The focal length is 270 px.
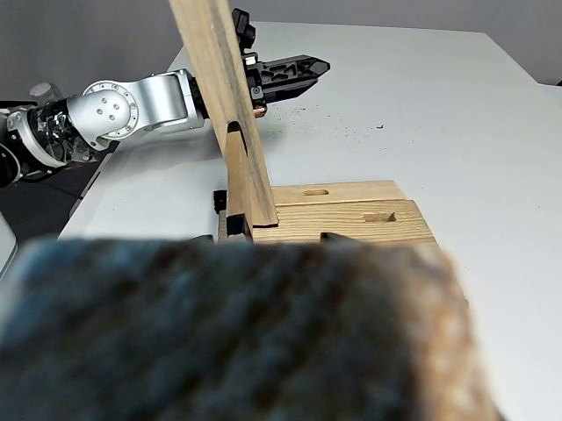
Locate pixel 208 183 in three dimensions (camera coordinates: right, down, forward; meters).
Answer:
(-0.089, -0.056, 0.355)

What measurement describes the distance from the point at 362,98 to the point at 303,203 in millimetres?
290

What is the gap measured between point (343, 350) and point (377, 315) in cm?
2.8

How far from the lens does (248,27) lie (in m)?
0.298

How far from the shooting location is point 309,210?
0.300m

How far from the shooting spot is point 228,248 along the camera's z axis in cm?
8.5

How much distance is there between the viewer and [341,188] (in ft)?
1.060

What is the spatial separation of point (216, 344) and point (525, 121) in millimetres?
605

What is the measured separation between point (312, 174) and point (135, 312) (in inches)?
12.72

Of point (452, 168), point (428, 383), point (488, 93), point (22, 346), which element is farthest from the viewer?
point (488, 93)

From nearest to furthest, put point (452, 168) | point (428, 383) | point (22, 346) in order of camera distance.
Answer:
point (22, 346)
point (428, 383)
point (452, 168)

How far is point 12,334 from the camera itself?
0.224 ft

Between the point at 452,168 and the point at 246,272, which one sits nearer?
the point at 246,272

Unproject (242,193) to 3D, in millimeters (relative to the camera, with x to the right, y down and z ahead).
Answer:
(-15, -15, 126)

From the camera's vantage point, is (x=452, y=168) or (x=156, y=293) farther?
(x=452, y=168)

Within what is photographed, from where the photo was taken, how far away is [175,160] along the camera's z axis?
0.381 m

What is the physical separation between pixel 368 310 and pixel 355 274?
0.042ft

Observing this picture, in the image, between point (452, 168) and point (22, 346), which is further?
point (452, 168)

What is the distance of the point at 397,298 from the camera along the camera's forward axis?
0.108 meters

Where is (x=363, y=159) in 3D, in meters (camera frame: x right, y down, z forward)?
(0.128, -0.096, 0.383)

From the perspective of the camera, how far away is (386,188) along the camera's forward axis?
32.4cm

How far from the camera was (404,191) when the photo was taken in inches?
13.63

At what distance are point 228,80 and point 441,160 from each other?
1.119ft
